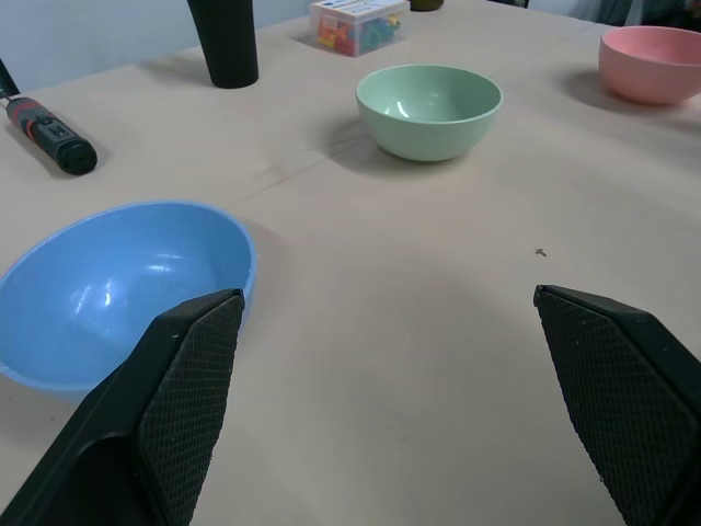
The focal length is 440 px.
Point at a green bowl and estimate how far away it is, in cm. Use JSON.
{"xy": [427, 112], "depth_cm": 44.3}
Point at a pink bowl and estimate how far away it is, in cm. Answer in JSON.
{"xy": [648, 63], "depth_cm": 43.7}
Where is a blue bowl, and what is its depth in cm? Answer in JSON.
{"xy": [83, 295], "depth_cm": 26.0}
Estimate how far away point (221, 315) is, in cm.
8.8
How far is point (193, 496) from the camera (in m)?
0.071
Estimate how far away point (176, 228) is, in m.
0.281
